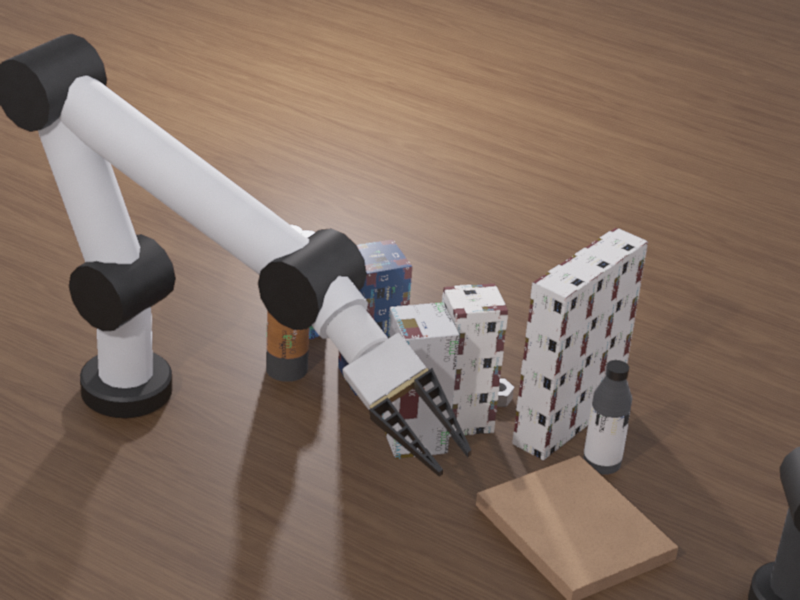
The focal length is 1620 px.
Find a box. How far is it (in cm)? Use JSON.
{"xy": [576, 528], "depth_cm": 203.7}
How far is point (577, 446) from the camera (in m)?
2.213
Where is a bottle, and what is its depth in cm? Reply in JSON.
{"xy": [609, 419], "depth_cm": 211.6}
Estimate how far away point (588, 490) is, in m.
2.101
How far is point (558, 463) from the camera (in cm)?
214.4
